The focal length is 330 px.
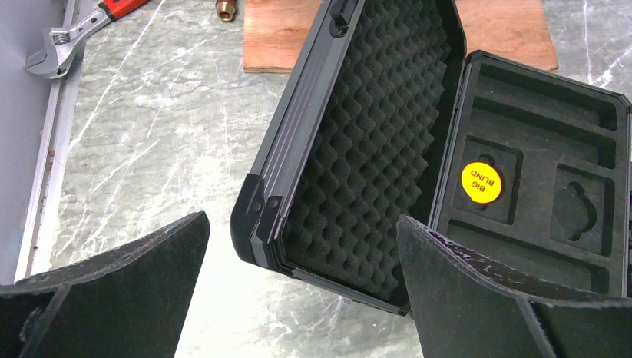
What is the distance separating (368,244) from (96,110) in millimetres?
373

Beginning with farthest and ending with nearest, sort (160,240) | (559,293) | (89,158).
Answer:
1. (89,158)
2. (160,240)
3. (559,293)

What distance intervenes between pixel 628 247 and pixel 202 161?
0.504 metres

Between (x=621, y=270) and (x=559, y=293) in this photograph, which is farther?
(x=621, y=270)

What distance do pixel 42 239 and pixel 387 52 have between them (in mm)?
426

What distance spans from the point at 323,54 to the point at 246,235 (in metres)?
0.122

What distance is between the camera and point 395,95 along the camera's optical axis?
1.032ft

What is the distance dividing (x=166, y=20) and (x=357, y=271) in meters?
0.423

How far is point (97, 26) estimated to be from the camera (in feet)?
1.440

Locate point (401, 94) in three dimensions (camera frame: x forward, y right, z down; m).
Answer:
(0.329, 0.085, -0.084)

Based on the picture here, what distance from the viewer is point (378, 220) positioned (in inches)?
11.76

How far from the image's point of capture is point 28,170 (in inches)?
15.72

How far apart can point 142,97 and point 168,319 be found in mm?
388

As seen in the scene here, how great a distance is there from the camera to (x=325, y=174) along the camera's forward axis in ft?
0.781

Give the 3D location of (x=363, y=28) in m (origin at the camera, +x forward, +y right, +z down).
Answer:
(0.264, 0.038, -0.120)

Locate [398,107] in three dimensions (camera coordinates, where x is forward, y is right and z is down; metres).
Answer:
(0.323, 0.081, -0.069)

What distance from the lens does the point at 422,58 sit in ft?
1.174

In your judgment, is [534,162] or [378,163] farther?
[534,162]

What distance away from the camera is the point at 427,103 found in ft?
1.191

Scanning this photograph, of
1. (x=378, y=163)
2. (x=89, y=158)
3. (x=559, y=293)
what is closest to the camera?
(x=559, y=293)

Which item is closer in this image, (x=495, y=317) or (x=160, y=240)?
(x=495, y=317)

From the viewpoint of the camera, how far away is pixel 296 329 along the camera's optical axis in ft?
1.160

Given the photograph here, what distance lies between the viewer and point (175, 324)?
114 millimetres
